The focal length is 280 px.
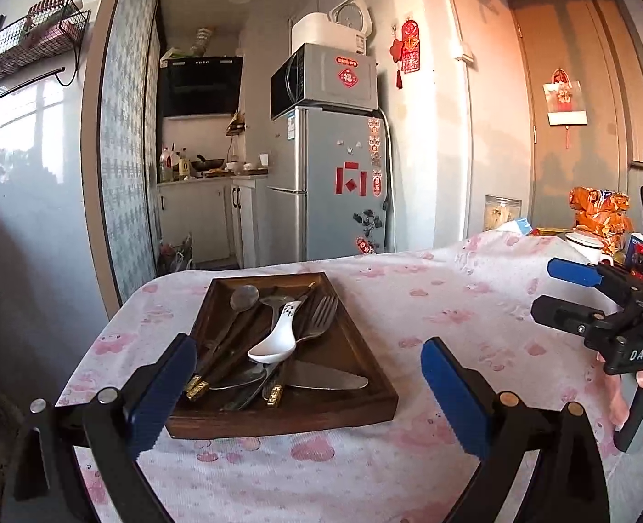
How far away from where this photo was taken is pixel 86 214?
500mm

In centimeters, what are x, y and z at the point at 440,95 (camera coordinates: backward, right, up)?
(-83.4, 44.1, 59.8)

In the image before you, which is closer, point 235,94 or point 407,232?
point 407,232

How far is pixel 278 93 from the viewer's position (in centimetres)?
103.5

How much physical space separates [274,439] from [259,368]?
0.234 ft

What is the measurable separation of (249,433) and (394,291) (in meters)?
0.325

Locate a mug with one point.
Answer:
(587, 247)

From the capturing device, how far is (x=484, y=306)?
1.245 ft

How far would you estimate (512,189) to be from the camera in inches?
45.87

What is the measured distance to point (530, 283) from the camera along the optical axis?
0.382 meters

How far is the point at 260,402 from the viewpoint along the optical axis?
20.3 cm

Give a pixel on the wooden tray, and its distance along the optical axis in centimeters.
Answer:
[368,358], 24.5 centimeters

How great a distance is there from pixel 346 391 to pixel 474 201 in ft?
3.602

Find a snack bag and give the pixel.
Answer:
(603, 219)

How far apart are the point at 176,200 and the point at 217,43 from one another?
158.5 cm

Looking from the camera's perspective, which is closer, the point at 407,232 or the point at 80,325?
the point at 80,325

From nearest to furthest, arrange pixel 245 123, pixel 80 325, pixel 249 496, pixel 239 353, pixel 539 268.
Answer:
pixel 249 496
pixel 239 353
pixel 539 268
pixel 80 325
pixel 245 123

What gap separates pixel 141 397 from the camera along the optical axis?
0.203 feet

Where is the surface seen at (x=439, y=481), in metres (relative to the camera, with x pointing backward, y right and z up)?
(-0.136, 0.083, -0.149)

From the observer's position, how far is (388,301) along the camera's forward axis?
0.407 meters
